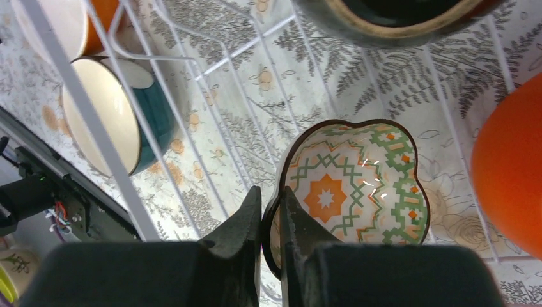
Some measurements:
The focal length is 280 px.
From the camera's point of view, which is nearer: the patterned bowl @ (352, 192) or the point at (234, 25)?
Between the patterned bowl @ (352, 192) and the point at (234, 25), the lens is nearest to the patterned bowl @ (352, 192).

From the camera's point of view, which is nearer: the point at (475, 230) or the point at (195, 199)?
Between the point at (475, 230) and the point at (195, 199), the lens is nearest to the point at (475, 230).

From the camera's point of view, which is nearer: the point at (478, 233) or the point at (180, 120)?
Between the point at (478, 233) and the point at (180, 120), the lens is nearest to the point at (478, 233).

From the camera's point of view, which is nearer: the point at (450, 289) or the point at (163, 174)?
Between the point at (450, 289) and the point at (163, 174), the lens is nearest to the point at (450, 289).

How much is the distance from the patterned bowl @ (352, 192) to the point at (450, 289) in centimetres? No need to be exact.
The estimated distance from the point at (450, 289) to the patterned bowl @ (352, 192) is 14 centimeters.

How far would I have to move to get from the point at (234, 25) to the point at (475, 230) in a straight line in centimetres? No need to be exact.
The direct distance between the point at (234, 25) and the point at (475, 230) works out to 24 centimeters.

Distance of the point at (163, 174) relative to the point at (180, 120) in centimetres? No need to be exact.
The segment joining the point at (180, 120) and the point at (163, 174) has a length of 10 centimeters.

